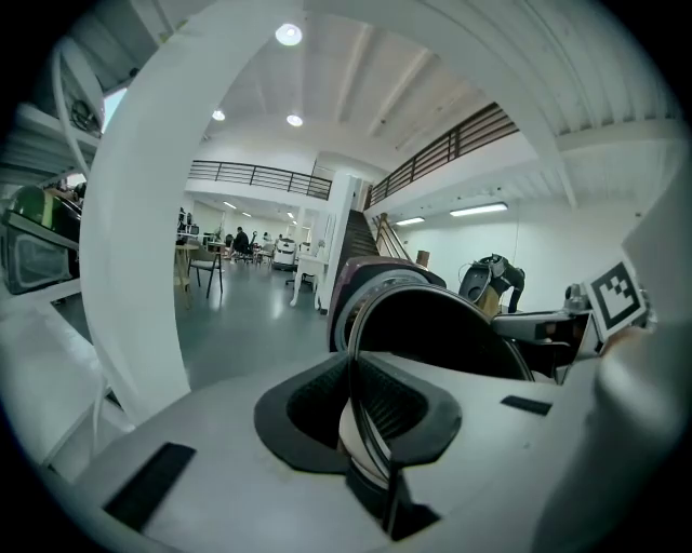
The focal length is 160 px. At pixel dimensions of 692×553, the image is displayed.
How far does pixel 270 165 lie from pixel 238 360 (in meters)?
5.954

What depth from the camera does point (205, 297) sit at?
75.17 inches

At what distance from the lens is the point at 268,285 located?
10.385 ft

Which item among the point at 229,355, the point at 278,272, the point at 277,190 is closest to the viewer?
the point at 229,355

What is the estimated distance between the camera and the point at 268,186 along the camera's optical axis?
4804 mm

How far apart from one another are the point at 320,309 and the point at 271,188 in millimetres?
4803

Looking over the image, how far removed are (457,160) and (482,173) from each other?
22.46 inches

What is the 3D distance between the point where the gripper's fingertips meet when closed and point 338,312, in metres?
0.153

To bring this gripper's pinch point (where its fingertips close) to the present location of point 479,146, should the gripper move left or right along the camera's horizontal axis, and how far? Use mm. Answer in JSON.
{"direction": "right", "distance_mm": 1835}

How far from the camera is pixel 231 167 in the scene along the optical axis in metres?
4.195

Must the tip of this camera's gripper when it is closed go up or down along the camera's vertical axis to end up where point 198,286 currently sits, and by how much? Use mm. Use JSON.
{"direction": "down", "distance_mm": 157}

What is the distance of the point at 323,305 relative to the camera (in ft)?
7.762

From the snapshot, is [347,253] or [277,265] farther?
[277,265]

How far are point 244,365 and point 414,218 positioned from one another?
4574 mm

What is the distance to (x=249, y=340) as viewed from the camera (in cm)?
145.7

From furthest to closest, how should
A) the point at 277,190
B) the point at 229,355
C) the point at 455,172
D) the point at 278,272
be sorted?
1. the point at 277,190
2. the point at 278,272
3. the point at 455,172
4. the point at 229,355

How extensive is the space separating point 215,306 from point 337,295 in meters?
2.426

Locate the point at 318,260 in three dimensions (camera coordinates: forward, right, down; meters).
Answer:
(2.441, -0.482, -0.202)

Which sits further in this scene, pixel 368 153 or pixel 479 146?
pixel 368 153

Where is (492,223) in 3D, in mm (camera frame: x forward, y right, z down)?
(2438, 2708, -975)

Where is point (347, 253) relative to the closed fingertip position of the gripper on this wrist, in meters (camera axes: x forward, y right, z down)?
(2.173, -0.043, -0.349)

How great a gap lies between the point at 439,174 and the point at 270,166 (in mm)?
5251

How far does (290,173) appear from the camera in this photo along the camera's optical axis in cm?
495.5

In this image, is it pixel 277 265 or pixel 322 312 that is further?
pixel 277 265

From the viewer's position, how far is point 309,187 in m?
5.231

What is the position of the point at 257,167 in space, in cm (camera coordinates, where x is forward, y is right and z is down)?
(454.3, -315.0, -363.9)

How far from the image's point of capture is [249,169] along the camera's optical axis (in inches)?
176.00
